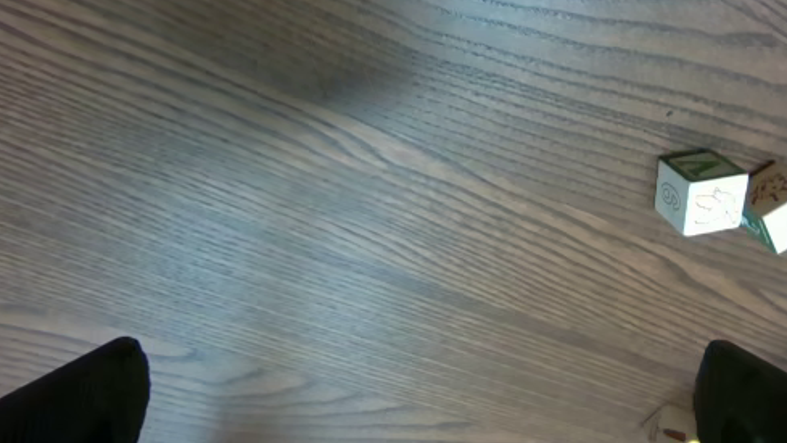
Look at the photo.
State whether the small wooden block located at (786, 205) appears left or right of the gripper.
Right

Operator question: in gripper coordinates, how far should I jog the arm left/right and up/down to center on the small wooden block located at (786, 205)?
0.185 m to the right, 0.051 m down

